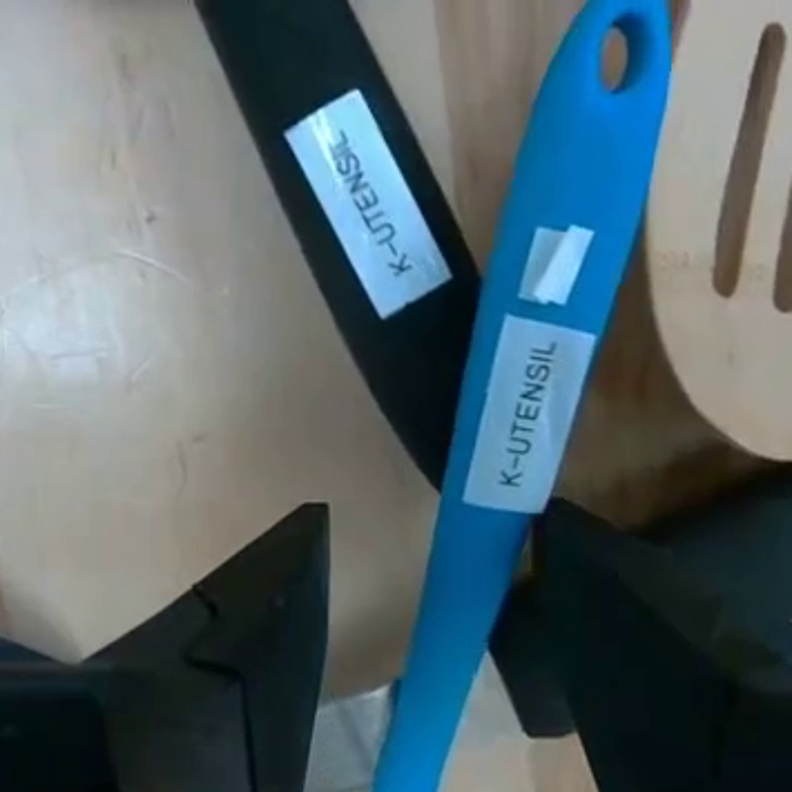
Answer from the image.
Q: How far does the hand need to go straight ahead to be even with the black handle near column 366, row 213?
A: around 0.007 meters
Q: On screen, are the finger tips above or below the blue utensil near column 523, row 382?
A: below
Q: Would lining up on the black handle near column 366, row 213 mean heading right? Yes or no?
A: no
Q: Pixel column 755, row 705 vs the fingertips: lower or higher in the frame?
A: lower
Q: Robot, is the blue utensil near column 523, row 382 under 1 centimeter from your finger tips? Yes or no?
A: no
